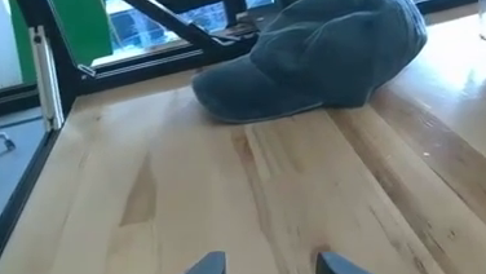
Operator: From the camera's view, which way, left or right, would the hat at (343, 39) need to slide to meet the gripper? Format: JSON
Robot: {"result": "left"}
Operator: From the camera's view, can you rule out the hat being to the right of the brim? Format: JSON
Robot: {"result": "no"}
